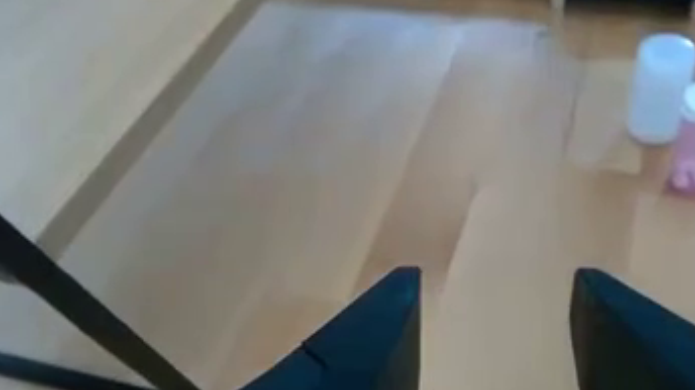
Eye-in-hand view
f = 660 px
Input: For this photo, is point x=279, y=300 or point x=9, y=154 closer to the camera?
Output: Point x=9, y=154
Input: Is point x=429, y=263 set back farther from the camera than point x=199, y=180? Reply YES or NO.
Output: NO
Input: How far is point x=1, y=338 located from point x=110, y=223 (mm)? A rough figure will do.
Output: 86 mm
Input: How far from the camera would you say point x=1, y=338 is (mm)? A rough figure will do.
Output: 383 mm
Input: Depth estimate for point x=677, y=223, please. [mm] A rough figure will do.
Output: 340 mm
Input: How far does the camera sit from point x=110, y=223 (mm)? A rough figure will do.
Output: 427 mm
